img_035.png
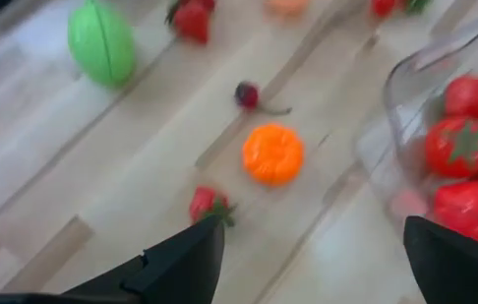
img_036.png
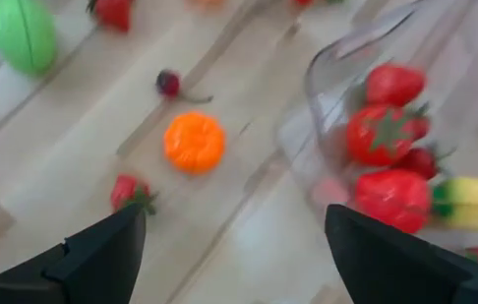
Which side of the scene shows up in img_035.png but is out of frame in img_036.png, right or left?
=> left
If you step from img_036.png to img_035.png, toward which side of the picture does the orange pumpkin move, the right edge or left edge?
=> right edge
